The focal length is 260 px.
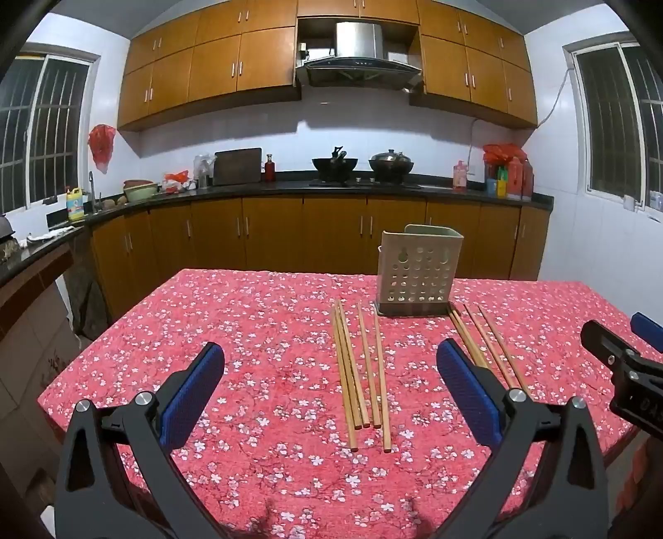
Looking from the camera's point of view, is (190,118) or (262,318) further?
(190,118)

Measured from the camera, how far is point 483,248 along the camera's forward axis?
5.145 ft

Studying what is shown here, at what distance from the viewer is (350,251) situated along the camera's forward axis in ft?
5.169

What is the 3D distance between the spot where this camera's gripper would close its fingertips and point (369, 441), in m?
0.152

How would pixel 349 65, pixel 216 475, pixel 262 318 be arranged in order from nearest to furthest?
pixel 216 475, pixel 262 318, pixel 349 65

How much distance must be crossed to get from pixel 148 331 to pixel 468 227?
68.66 inches

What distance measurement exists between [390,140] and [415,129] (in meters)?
0.250

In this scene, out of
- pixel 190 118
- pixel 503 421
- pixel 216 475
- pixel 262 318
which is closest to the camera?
pixel 503 421

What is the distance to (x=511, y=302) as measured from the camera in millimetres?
449

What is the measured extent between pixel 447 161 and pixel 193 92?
6.930 feet

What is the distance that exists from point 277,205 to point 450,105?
1579mm

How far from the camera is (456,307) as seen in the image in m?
0.441

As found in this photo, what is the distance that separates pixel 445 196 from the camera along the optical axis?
1453 millimetres

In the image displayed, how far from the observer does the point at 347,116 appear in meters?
1.774

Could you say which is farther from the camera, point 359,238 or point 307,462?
point 359,238

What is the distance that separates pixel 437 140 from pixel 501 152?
0.583 metres

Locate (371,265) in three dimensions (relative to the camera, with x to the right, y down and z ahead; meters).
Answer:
(0.260, -0.023, 1.609)

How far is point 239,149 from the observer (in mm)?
1809

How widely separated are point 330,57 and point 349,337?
66.94 inches

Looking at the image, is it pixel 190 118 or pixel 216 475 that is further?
pixel 190 118

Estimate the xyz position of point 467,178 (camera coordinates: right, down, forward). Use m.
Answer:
(1.206, -0.800, 1.926)

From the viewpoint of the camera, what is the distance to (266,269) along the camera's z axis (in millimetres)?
1615

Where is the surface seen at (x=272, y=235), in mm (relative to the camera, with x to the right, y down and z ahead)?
(-359, -208, 1535)

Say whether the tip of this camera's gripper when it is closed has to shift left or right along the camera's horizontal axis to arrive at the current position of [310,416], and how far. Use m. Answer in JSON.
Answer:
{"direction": "left", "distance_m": 0.021}

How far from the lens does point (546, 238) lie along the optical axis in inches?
60.01

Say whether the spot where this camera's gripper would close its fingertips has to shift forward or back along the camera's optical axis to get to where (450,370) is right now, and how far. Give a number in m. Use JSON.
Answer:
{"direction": "back", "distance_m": 0.034}

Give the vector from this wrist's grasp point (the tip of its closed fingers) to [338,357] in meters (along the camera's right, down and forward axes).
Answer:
(0.011, 0.078, 0.186)
